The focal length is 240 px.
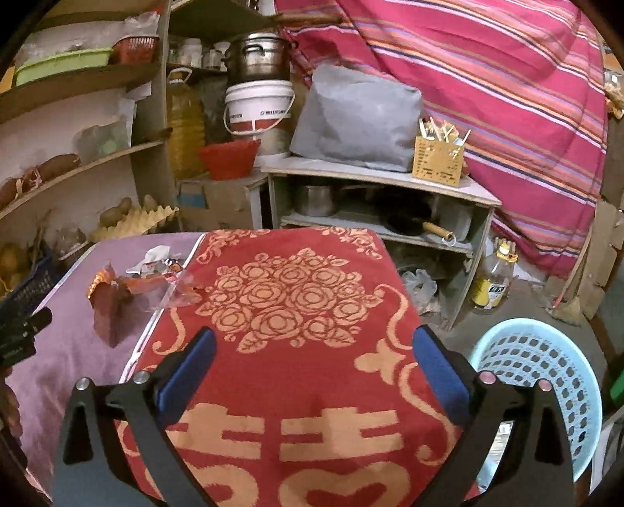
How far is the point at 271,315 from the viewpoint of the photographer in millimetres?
280

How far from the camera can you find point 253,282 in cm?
33.4

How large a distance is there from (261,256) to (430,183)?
529 millimetres

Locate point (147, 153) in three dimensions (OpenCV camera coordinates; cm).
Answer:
(-62.4, -38.2, 70.1)

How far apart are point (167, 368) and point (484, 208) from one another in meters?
0.809

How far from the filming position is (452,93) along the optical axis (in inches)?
27.15

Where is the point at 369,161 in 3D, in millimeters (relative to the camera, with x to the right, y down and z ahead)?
(189, -304, 740)

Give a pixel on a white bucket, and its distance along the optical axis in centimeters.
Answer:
[259,109], 81.1 centimeters

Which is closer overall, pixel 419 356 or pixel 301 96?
pixel 419 356

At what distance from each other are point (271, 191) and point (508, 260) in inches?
38.73

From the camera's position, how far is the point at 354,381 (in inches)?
7.95

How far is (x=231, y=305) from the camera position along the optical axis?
0.964 feet

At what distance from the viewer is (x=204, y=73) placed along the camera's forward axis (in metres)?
0.789

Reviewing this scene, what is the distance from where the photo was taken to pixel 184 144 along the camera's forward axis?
2.620 feet

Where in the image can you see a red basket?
(228, 158)

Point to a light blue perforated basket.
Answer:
[543, 375]

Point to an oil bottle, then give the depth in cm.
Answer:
(494, 279), 82.1 cm

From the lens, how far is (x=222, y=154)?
28.25 inches

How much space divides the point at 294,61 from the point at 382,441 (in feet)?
4.218

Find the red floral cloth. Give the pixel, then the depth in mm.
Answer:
(289, 305), 295 mm

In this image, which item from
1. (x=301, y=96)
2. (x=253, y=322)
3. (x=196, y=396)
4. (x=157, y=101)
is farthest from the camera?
(x=301, y=96)
